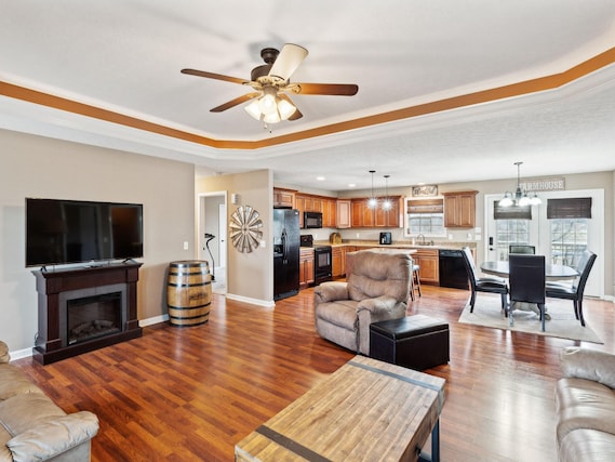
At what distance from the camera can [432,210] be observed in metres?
8.20

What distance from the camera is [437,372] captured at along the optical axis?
3.17 meters

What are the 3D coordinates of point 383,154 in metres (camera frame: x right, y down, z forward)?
(1.08, -1.10, 4.65)

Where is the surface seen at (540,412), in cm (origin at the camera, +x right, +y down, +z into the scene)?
(177, 138, 251)

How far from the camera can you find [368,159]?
5.00 meters

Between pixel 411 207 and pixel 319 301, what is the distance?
534cm

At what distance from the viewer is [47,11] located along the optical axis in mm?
1936

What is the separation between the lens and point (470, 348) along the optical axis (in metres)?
3.78

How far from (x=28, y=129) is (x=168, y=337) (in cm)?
282

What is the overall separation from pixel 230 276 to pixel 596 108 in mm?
5483

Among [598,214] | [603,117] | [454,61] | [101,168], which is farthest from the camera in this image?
[598,214]

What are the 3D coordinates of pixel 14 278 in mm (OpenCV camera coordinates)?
(-3202, 519, 3345)

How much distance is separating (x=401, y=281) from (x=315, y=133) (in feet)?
7.08

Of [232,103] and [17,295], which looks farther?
[17,295]

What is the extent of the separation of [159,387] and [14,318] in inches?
79.7

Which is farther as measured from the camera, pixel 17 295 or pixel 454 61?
pixel 17 295

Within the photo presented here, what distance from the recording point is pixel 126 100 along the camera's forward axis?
329 centimetres

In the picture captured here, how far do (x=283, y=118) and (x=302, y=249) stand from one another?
486 centimetres

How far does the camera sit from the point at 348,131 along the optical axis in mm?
3912

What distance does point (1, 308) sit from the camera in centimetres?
326

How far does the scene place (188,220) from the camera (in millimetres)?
5079

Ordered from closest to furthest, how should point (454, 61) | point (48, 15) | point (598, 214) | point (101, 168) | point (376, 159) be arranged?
point (48, 15) < point (454, 61) < point (101, 168) < point (376, 159) < point (598, 214)
